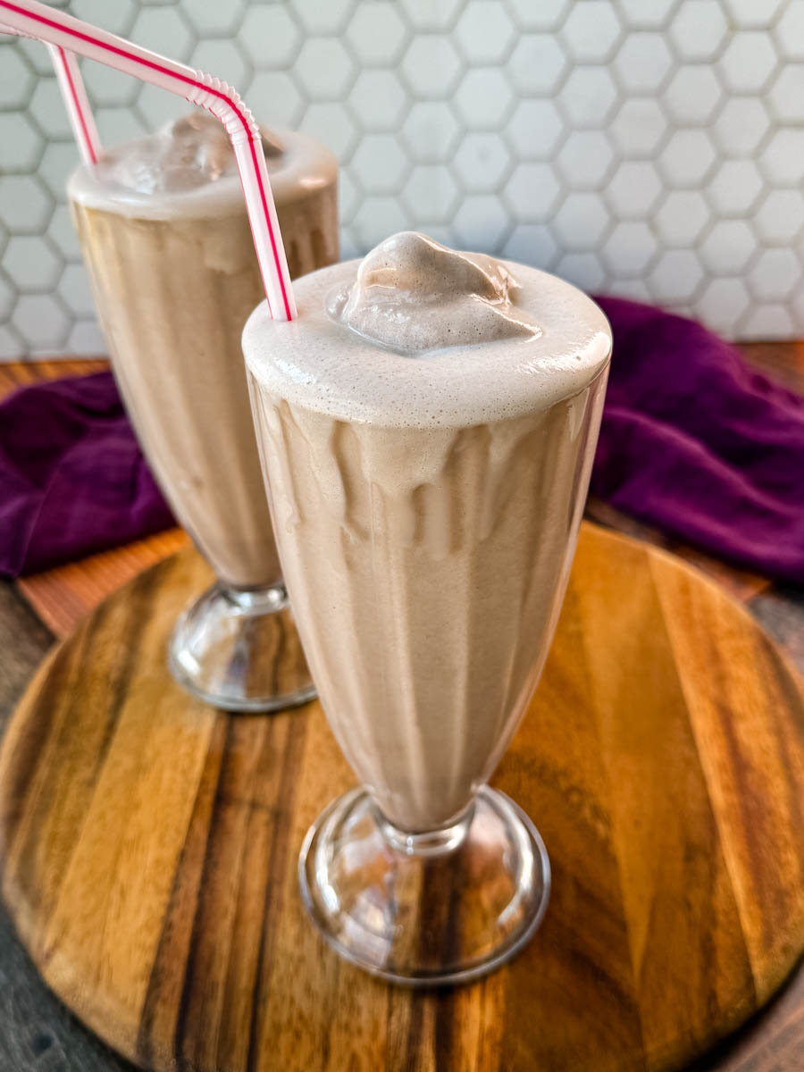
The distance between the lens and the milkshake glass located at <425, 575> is 12.9 in.
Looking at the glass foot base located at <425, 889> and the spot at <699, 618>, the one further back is the spot at <699, 618>.
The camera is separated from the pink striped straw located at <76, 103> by 16.7 in.
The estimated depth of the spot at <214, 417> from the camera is 17.1 in.
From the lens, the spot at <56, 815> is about 16.9 in away.
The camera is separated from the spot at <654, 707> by 18.3 in.
